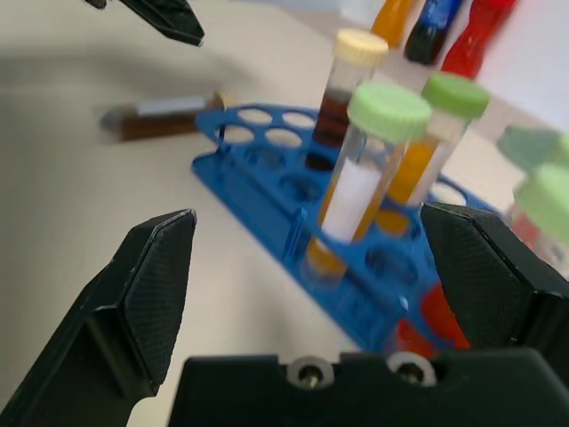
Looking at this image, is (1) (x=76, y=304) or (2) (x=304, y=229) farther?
(2) (x=304, y=229)

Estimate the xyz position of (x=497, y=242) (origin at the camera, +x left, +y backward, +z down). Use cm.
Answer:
(-4.5, -7.1, 0.6)

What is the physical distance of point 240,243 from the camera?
0.232m

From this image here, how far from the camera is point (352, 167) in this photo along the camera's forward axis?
0.164 m

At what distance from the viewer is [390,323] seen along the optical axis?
185 millimetres

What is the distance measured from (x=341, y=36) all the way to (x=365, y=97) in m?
0.088

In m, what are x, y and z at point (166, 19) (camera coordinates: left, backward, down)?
(0.082, -0.255, -0.142)

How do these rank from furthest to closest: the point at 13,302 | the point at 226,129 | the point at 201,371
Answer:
the point at 226,129, the point at 13,302, the point at 201,371

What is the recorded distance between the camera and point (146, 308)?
0.068 m

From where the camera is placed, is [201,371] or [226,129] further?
[226,129]

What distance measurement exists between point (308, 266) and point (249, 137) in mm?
117

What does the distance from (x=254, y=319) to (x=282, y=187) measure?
0.081 meters

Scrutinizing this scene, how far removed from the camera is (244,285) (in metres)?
0.209

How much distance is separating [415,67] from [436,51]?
52mm

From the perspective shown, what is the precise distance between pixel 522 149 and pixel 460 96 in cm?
34.1

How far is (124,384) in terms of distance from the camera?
66mm

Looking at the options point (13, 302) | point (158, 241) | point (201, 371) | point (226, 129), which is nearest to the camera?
point (201, 371)

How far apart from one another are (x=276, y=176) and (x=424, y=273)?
10.3cm

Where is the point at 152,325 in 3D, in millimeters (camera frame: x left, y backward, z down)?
(26, -71, 23)

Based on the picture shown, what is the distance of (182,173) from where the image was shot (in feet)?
0.887

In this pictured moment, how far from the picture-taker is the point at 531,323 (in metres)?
0.062

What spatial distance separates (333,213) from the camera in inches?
7.23
